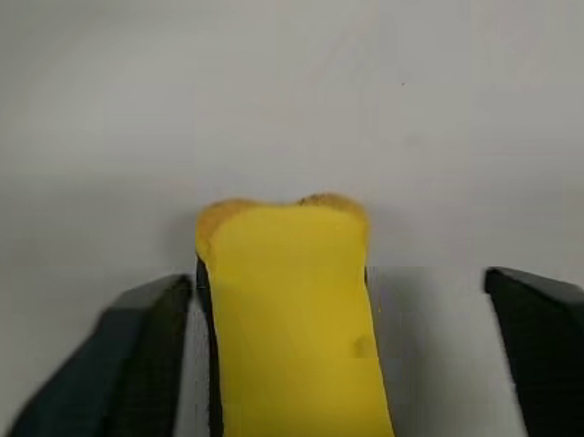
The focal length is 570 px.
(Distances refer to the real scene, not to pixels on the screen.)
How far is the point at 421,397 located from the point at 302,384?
0.03 meters

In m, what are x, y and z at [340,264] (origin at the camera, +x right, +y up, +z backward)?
(0.010, -0.010, -0.121)

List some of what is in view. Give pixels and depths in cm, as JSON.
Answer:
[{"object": "eraser", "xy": [302, 386], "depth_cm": 10.7}]

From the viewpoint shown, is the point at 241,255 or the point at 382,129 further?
the point at 382,129

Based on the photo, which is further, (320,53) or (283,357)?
(320,53)

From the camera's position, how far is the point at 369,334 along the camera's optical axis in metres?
0.11

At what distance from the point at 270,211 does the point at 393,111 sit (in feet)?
0.22

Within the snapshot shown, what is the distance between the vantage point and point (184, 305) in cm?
11.3

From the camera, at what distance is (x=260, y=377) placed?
107 mm

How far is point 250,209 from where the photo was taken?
125 millimetres

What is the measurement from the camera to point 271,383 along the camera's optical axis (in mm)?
107

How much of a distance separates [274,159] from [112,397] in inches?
3.94

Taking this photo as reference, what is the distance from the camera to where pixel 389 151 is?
162 millimetres

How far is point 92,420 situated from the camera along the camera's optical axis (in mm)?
61

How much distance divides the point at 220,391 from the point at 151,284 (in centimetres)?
2.7

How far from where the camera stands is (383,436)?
0.10m

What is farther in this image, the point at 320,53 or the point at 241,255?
the point at 320,53

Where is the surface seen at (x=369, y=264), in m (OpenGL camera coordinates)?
(0.019, -0.011, -0.139)
